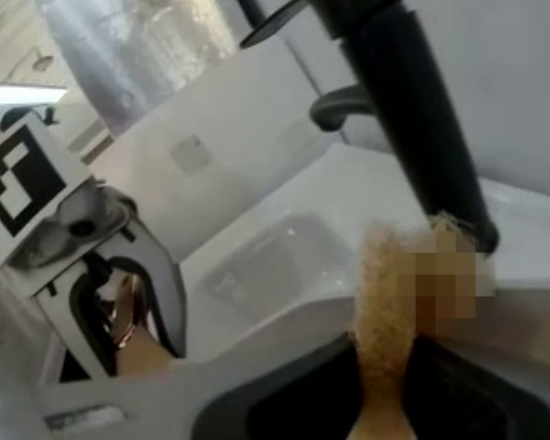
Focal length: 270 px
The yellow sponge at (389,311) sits 9.4 centimetres from the camera.
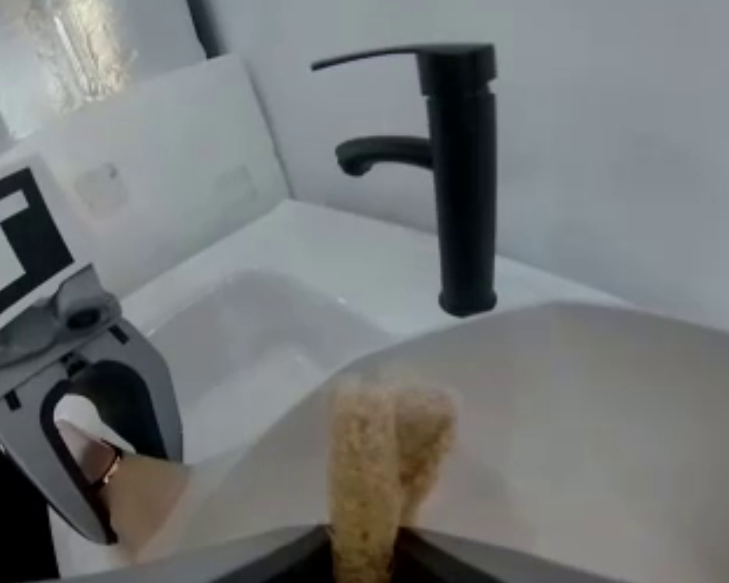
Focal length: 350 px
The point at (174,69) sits 47.5 centimetres from the camera.
